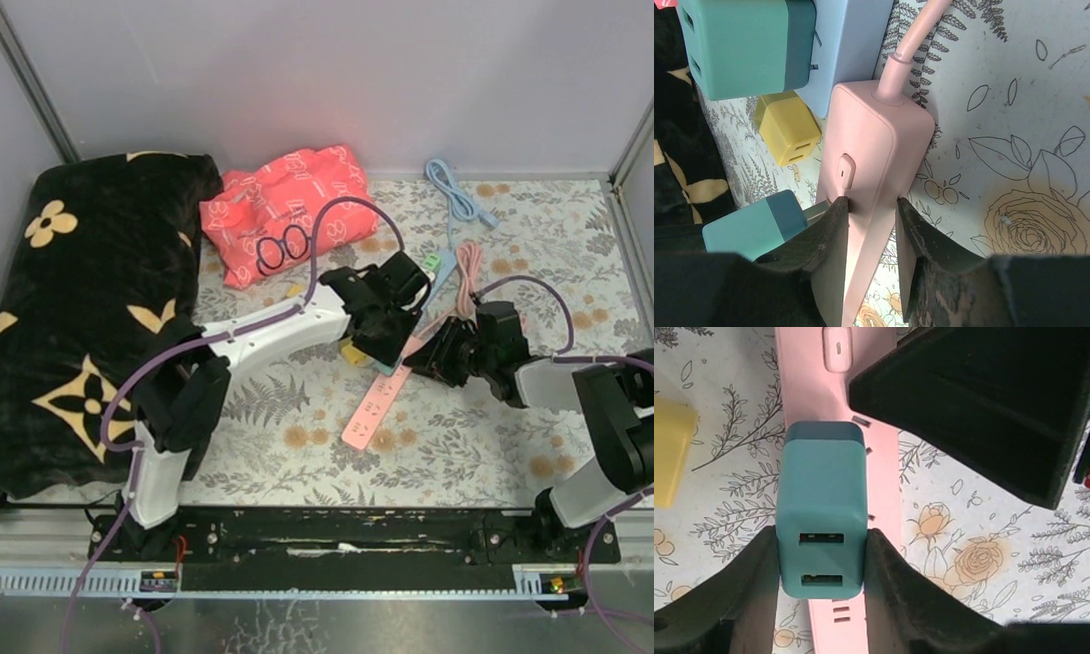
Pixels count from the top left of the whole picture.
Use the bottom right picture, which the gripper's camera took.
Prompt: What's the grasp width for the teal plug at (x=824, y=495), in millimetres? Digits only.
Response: 25

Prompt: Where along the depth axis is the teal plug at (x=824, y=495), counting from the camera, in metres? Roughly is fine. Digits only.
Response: 0.13

